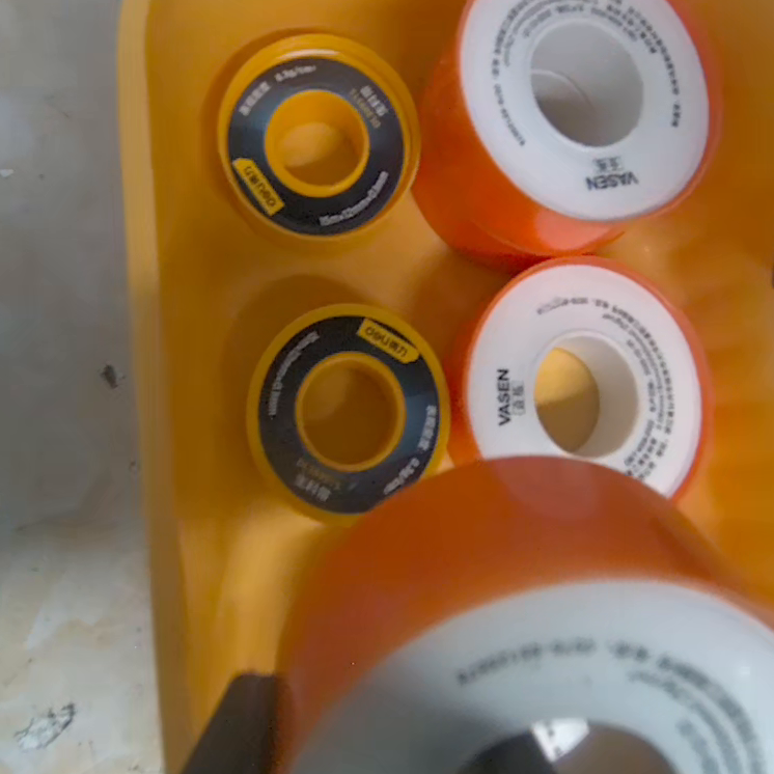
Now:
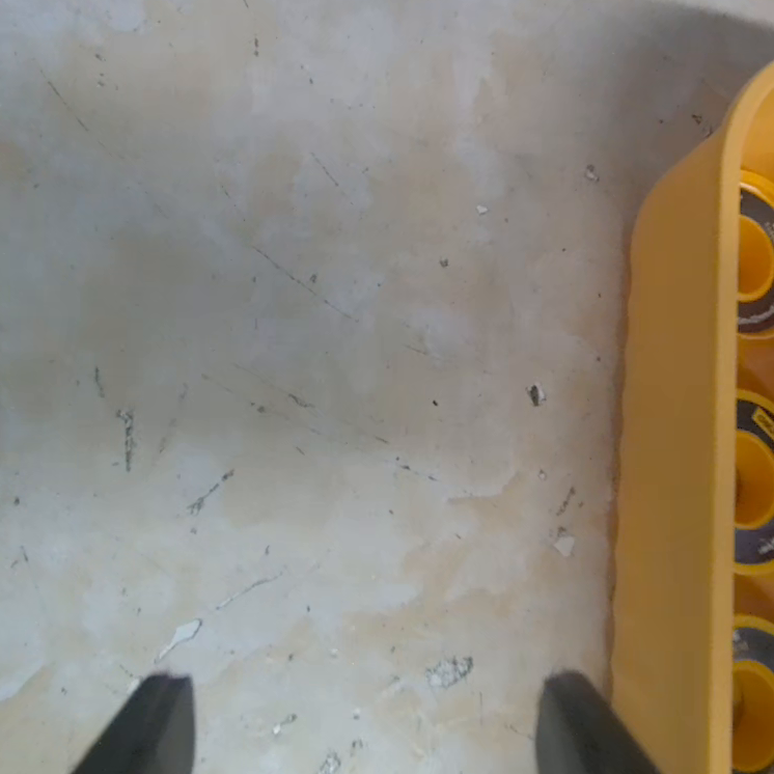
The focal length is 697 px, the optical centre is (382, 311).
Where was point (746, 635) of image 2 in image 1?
hidden
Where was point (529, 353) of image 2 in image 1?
[94, 328]
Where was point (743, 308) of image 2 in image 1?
[323, 207]
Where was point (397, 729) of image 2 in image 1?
out of view
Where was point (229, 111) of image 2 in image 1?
out of view
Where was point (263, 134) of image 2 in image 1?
out of view
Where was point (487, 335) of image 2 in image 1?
[34, 322]
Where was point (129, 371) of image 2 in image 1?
out of view
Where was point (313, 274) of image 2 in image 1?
out of view
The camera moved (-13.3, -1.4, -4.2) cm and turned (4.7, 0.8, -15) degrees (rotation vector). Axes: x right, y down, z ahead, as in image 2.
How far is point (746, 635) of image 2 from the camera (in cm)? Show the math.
Match in image 1: hidden, so can't triangulate
Estimated depth ≈ 21.0 cm
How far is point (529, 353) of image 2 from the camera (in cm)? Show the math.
Match in image 1: (94, 328)
Lens distortion: small
Without the rotation = (94, 328) rotated by (-4.7, -0.8, 15) degrees = (80, 308)
Shift in x = 80 - 529 = -449 px
Pixels from centre = 80 - 382 = -302 px
Depth = (focal length × move right - pixels from centre × move ahead) / shift = (697 × (-13.3) - (-302) × (-4.2)) / (-449) = (-9270.1 - 1268.4) / (-449) = -10538.5 / (-449) = 23.5 cm
